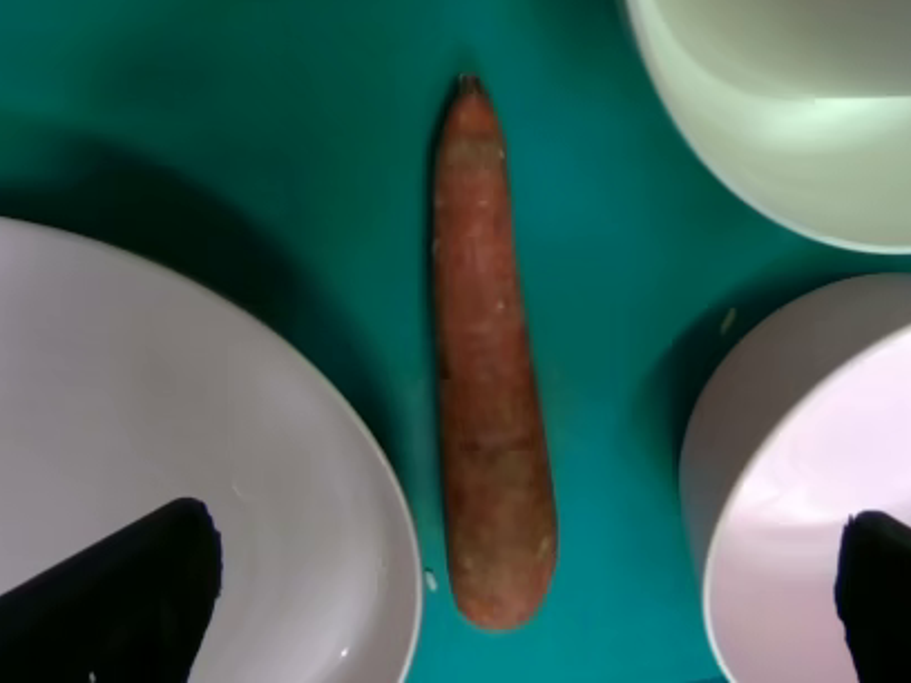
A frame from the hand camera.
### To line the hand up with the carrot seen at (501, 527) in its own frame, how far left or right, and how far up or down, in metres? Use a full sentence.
The sideways and vertical offset from the gripper's axis to the carrot seen at (501, 527) is 0.006m left and 0.051m down.

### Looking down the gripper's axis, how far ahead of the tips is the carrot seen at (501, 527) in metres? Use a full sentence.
The remaining forward travel before the fingers are even with the carrot is 0.054m.

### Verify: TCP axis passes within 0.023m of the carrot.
No.

